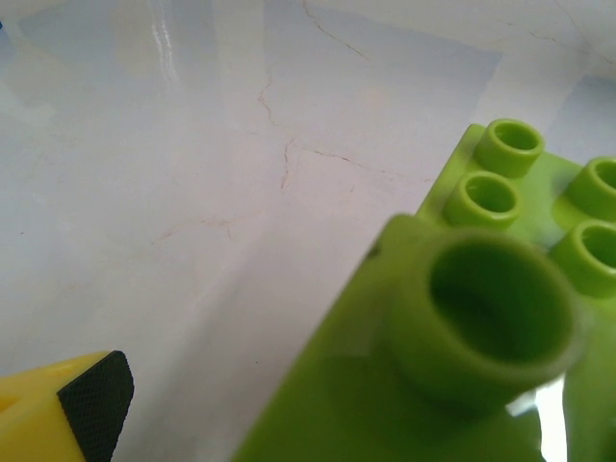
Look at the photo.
1. Not the pixel distance, the real one: how far is point (x=93, y=187) from point (x=50, y=405)? Give it in inches.
5.8 inches
2. Pick the farther one: point (x=50, y=405) or point (x=257, y=318).
point (x=257, y=318)
3. Find out if point (x=485, y=57) is farther than 20 inches from the camera
nope
4. Please tell me the depth of point (x=199, y=317) as seen from the camera. Give it in inches.
6.0 inches
5. Distance from point (x=199, y=317) to point (x=156, y=307)? Give it in inches.
0.7 inches
6. the depth at point (x=93, y=187)? Give it in inches.
7.5 inches
7. What's the camera's distance to point (x=156, y=307)? Give it in inches.
6.1 inches
8. How far does the camera sit from point (x=146, y=217)? Give it in inches.
7.2 inches
